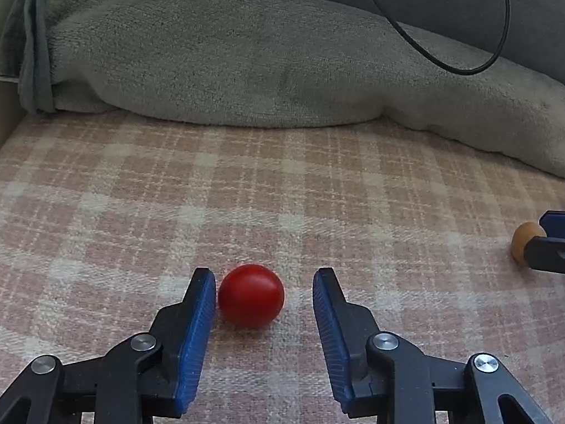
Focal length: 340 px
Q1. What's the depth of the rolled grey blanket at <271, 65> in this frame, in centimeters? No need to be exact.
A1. approximately 19 centimeters

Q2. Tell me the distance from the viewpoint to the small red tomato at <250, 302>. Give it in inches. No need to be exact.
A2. approximately 5 inches

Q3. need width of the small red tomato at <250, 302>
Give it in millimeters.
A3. approximately 25 millimeters

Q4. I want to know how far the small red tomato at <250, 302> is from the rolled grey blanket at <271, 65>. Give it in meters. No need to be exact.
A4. approximately 0.14 meters

